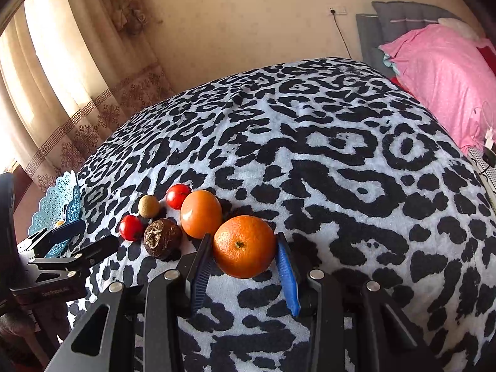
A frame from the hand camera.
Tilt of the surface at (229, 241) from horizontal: 8°
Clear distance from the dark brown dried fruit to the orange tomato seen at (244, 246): 2.5 in
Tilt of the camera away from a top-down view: 43°
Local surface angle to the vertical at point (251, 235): 68°
